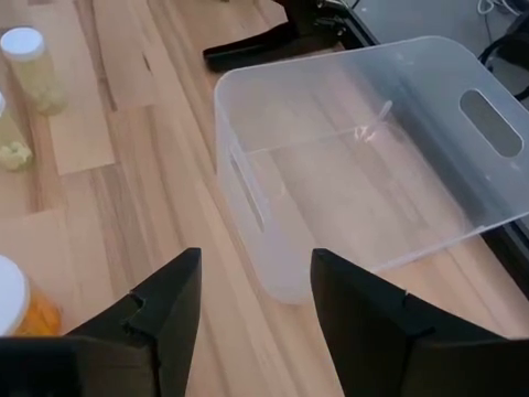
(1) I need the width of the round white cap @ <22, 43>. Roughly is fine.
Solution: To fit around the round white cap @ <22, 43>, the fingers should spread 0.03 meters.
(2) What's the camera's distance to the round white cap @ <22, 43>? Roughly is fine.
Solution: The distance between the camera and the round white cap @ <22, 43> comes out to 0.24 meters.
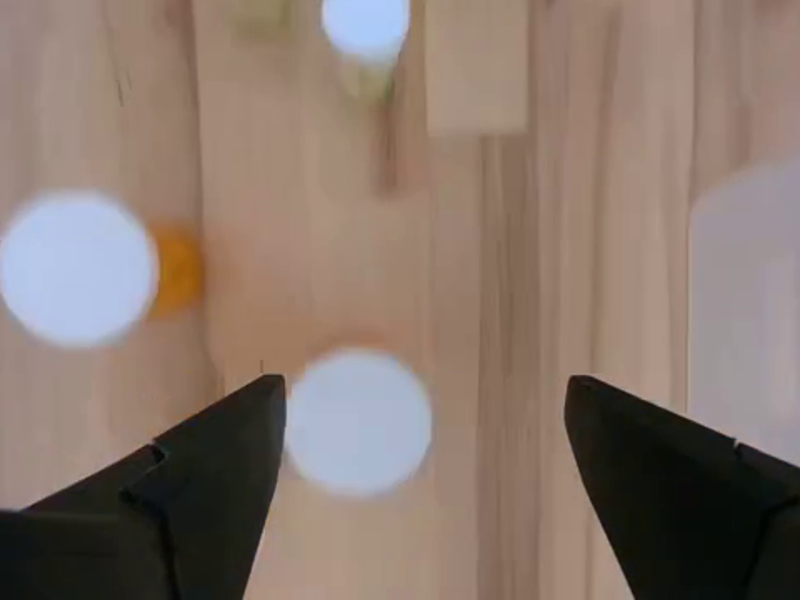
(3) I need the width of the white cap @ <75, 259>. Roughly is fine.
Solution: To fit around the white cap @ <75, 259>, the fingers should spread 0.05 meters.
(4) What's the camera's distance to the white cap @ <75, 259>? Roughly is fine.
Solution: The distance between the camera and the white cap @ <75, 259> comes out to 0.16 meters.
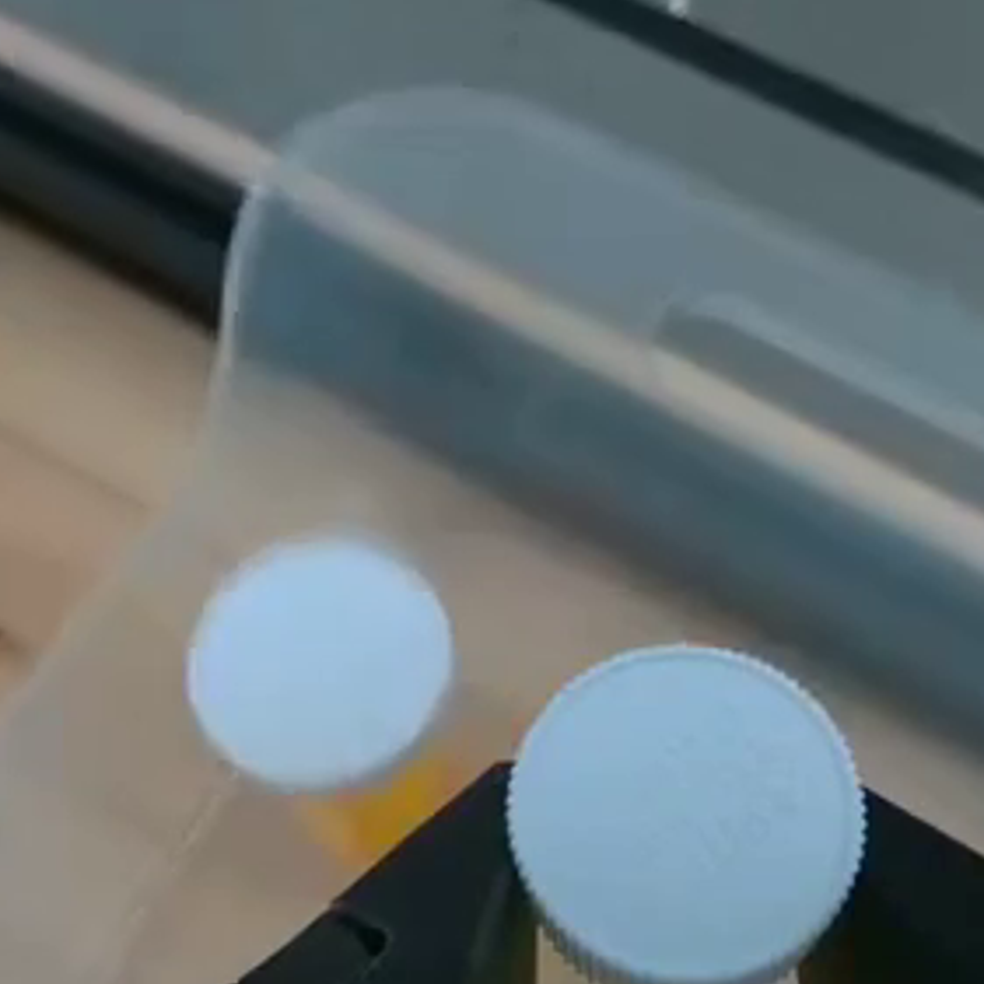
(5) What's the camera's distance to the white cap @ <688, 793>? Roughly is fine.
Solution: The distance between the camera and the white cap @ <688, 793> comes out to 0.08 meters.
